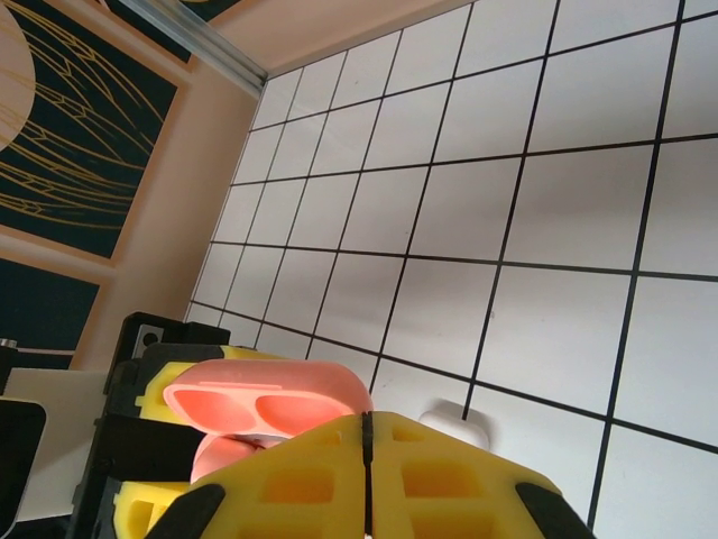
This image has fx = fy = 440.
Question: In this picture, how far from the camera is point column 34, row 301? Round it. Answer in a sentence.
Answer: In camera coordinates, point column 34, row 301 has a depth of 25 in.

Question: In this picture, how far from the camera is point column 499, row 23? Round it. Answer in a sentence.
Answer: In camera coordinates, point column 499, row 23 has a depth of 18 in.

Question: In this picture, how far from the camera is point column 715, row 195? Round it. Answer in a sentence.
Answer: In camera coordinates, point column 715, row 195 has a depth of 11 in.

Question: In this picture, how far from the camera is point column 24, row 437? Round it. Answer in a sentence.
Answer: In camera coordinates, point column 24, row 437 has a depth of 6 in.

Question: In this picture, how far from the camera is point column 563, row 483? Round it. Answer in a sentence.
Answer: In camera coordinates, point column 563, row 483 has a depth of 11 in.

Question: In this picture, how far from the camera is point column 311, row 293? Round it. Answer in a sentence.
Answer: In camera coordinates, point column 311, row 293 has a depth of 20 in.

